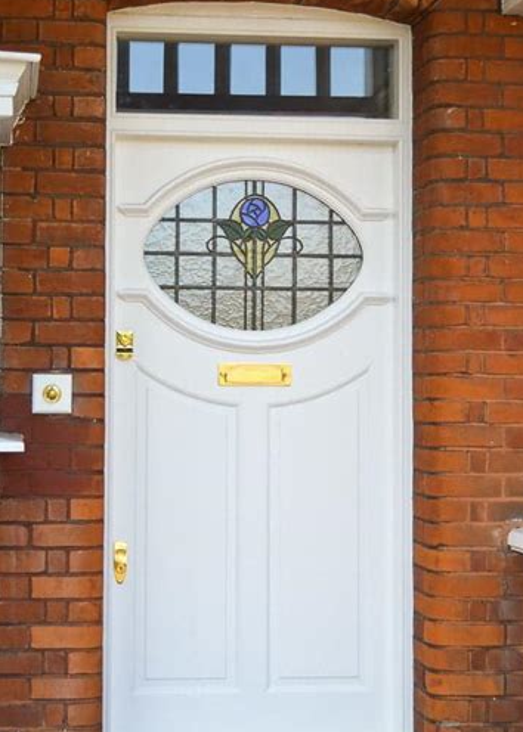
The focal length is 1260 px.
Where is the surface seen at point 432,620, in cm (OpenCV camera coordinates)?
(61, 92, 454)

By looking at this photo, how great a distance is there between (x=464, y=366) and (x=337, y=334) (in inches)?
21.0

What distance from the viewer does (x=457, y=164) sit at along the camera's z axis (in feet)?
15.0

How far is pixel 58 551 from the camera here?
14.3 feet

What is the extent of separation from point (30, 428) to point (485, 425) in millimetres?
1618

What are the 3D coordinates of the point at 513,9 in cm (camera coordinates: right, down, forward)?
(91, -129, 457)

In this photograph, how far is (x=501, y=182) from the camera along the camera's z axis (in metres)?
4.59

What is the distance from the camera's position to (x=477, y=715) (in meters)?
4.52

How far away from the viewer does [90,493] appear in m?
4.39

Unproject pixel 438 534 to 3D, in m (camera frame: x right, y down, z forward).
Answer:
(0.63, 0.60, 4.52)

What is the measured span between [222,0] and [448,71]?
0.88 meters

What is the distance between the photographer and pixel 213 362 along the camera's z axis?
15.7 ft

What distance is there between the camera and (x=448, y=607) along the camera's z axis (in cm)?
452

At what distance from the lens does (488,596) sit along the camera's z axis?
453 centimetres

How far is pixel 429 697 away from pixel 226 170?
6.83 feet

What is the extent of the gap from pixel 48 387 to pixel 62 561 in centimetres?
61

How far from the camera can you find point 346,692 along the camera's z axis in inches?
188

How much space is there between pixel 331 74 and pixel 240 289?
35.7 inches
